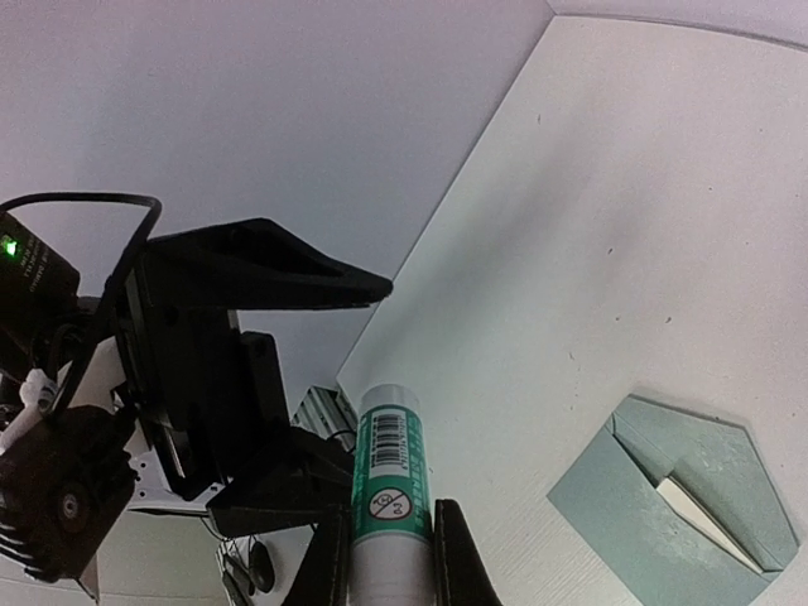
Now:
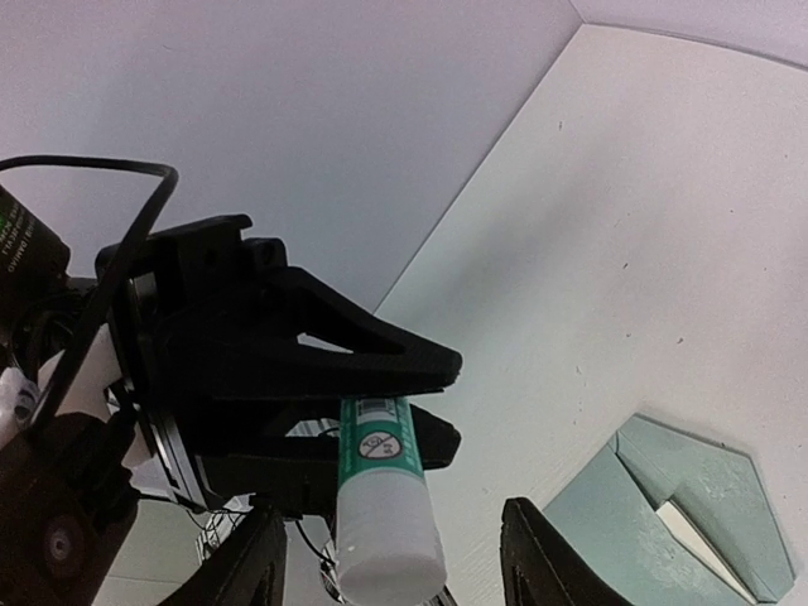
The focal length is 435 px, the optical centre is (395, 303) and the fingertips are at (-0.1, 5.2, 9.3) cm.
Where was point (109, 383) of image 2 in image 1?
[115, 385]
